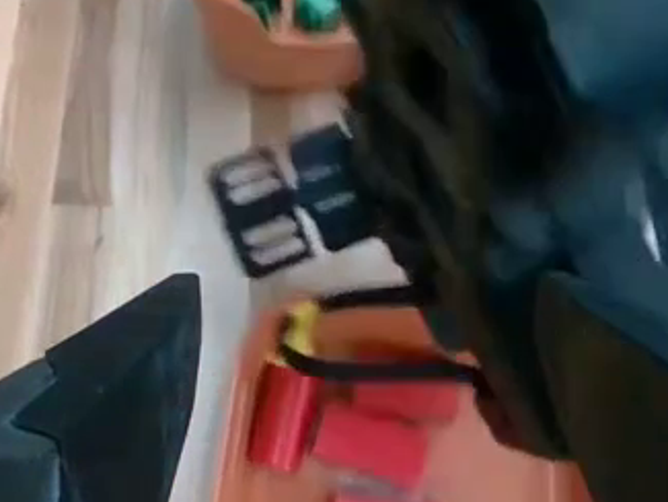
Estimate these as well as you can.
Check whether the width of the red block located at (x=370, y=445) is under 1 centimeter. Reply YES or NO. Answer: NO
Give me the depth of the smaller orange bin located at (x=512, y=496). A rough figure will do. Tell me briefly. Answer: About 38 centimeters.
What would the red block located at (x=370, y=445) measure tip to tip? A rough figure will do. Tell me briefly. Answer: Maybe 6 centimeters.
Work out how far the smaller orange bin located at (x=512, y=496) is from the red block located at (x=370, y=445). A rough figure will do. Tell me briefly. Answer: approx 9 centimeters
